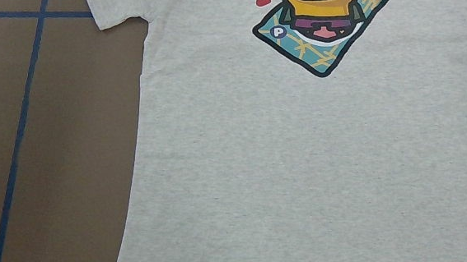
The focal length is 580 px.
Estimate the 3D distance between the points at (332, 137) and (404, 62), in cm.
15.9
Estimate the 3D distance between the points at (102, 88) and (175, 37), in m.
0.131
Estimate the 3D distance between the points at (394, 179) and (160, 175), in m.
0.327
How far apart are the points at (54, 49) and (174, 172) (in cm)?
27.2
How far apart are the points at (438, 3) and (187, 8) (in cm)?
39.3
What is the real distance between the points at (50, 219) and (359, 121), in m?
0.449
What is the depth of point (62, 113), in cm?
83.3
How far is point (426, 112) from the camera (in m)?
0.843
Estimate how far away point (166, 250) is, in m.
0.769
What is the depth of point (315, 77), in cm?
85.7
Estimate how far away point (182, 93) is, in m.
0.849
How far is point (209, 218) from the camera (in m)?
0.785
